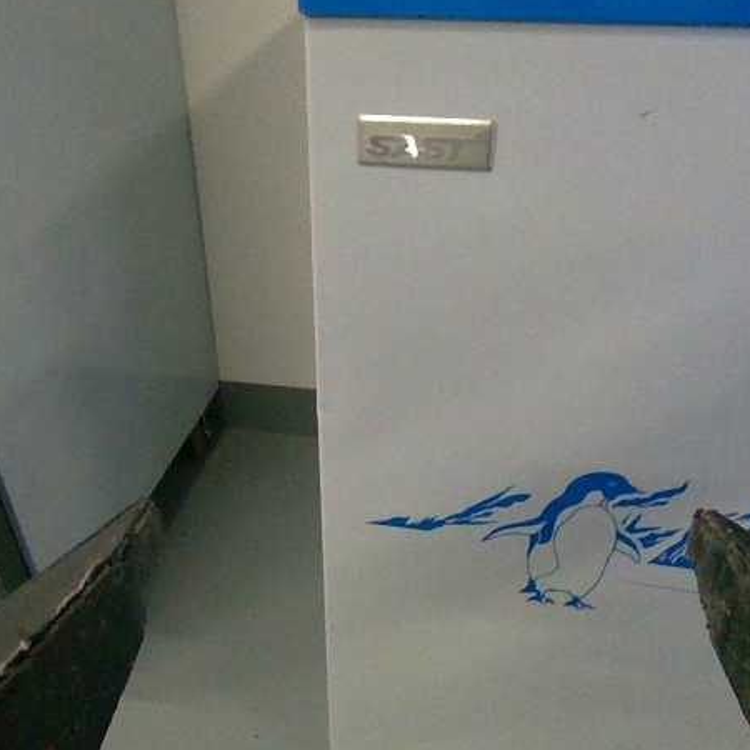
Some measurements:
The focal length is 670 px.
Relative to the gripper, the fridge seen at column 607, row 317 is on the right.
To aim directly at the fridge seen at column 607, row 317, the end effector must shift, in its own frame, down.
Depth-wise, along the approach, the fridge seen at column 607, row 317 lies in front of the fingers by 26 cm.
